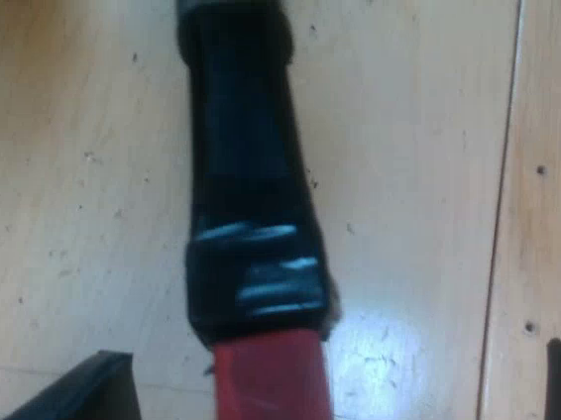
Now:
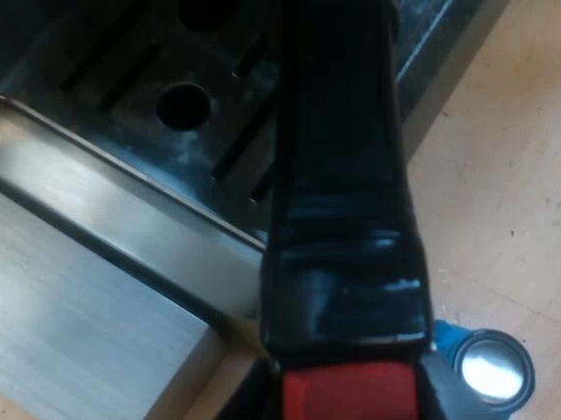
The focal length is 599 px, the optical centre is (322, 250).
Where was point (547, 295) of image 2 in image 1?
[65, 351]
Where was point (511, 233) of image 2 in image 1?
[20, 300]
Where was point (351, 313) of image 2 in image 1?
moved
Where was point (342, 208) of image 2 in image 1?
moved
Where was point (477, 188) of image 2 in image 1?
out of view
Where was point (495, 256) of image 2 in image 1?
[6, 331]
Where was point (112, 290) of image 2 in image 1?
out of view
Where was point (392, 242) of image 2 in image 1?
moved
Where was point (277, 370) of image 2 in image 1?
on the gripper
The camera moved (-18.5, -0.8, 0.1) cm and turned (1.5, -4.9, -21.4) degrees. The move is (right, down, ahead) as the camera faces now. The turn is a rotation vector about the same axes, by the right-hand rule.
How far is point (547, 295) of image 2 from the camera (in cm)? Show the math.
Match in image 1: (65, 351)
Lens distortion: small
Without the rotation = (65, 351) rotated by (-1.5, 4.9, 21.4) degrees = (101, 275)
Disparity in x = 101 − 547 = -446 px
Pixels from centre = 101 − 322 = -221 px
Depth = (focal length × move right − pixels from centre × move ahead) / disparity = (599 × (-18.5) − (-221) × 0.1) / (-446) = (-11081.5 − (-22.1)) / (-446) = -11059.4 / (-446) = 24.8 cm
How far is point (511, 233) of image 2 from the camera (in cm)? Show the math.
Match in image 1: (20, 300)
Lens distortion: small
Without the rotation = (20, 300) rotated by (-1.5, 4.9, 21.4) degrees = (80, 213)
Disparity in x = 80 − 511 = -431 px
Pixels from centre = 80 − 322 = -242 px
Depth = (focal length × move right − pixels from centre × move ahead) / disparity = (599 × (-18.5) − (-242) × 0.1) / (-431) = (-11081.5 − (-24.2)) / (-431) = -11057.3 / (-431) = 25.7 cm
